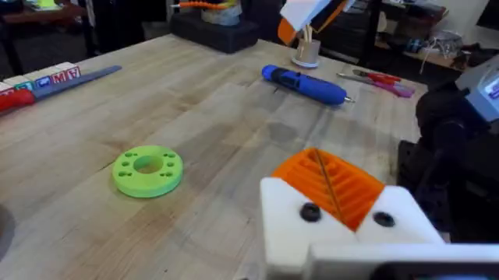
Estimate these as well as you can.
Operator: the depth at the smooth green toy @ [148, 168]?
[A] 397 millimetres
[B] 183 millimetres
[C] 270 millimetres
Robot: [A] 397 millimetres
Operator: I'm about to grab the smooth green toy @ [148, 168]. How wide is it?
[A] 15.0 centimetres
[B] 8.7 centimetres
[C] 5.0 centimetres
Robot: [B] 8.7 centimetres
